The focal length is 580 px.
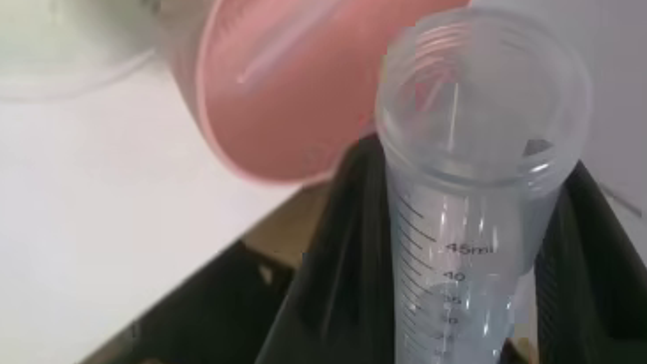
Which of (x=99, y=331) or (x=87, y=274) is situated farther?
(x=99, y=331)

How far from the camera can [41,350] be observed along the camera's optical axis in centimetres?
34.9

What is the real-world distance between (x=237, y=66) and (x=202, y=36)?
81 millimetres

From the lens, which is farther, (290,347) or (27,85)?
(27,85)

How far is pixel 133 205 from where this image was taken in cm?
32.6

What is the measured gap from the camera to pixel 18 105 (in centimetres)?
25.2

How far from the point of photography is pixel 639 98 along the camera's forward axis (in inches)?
12.15

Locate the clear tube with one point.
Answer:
[458, 227]

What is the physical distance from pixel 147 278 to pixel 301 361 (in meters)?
0.313

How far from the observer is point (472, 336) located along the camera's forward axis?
122 millimetres

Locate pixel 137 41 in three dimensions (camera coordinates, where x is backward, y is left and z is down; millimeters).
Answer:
(-267, 80, -62)

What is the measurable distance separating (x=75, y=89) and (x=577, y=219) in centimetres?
23.0

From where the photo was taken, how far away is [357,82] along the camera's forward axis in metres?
0.307

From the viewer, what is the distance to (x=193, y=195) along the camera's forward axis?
35.0cm

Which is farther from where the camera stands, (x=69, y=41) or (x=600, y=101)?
(x=600, y=101)

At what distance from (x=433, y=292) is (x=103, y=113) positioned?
21.1 cm

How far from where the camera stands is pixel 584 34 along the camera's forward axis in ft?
1.029

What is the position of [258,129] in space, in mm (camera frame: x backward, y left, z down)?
(-271, 28, -24)
